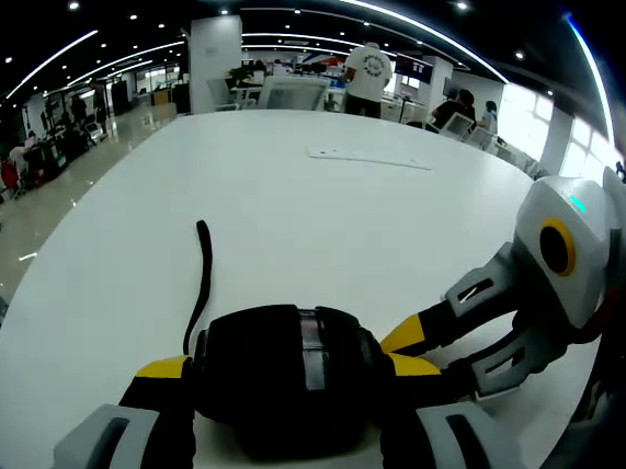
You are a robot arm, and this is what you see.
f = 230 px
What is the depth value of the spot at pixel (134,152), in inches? Roughly 18.2 in from the viewpoint.
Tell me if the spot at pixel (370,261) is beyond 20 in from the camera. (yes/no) no
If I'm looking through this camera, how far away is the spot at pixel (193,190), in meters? Its depth is about 0.304 m.
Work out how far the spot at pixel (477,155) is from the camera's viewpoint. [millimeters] It's 674 mm away.
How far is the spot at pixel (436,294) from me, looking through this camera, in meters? Its depth is about 0.193 m.
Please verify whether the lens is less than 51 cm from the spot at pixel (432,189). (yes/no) yes
